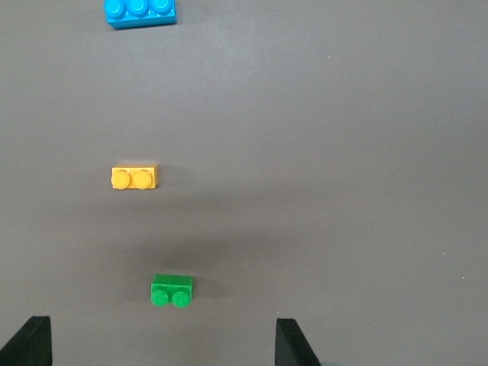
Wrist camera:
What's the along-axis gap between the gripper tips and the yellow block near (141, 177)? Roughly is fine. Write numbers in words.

Thirty-nine centimetres.

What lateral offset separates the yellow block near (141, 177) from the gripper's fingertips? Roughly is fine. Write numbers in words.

Six centimetres to the left.

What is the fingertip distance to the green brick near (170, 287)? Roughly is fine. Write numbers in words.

Forty-three centimetres.

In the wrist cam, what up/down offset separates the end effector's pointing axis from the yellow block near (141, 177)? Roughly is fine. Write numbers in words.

Four centimetres up.

